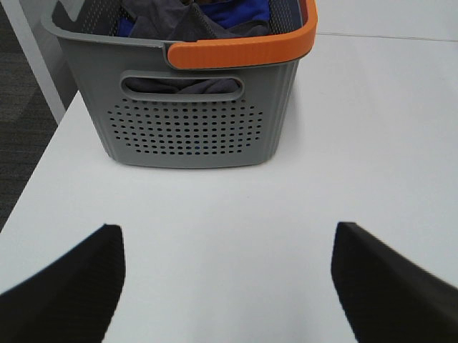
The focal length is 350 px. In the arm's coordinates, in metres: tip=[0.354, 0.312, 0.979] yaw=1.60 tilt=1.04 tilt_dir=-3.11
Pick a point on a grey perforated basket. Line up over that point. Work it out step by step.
Grey perforated basket: pixel (153, 130)
Spot straight below the gripper: below the image
Offset right in the image ~ -0.080 m
Offset up in the image ~ 0.221 m
Image right, in the arm's axes = (cos(yaw), sin(yaw)) = (cos(1.60), sin(1.60)) = (-0.029, 1.000)
Image up, in the arm's axes = (-sin(yaw), cos(yaw)) = (-1.000, -0.029)
Move = offset right * image right + offset up * image up = -0.080 * (-0.029, 1.000) + 0.221 * (-1.000, -0.029) = (-0.219, -0.086) m
Goal = tip + move = (0.354, 0.312) + (-0.219, -0.086) = (0.135, 0.226) m
Length of the move = sqrt((-0.219)**2 + (-0.086)**2) = 0.235 m
Already lined up (within 0.02 m)? 0.235 >= 0.02, so no
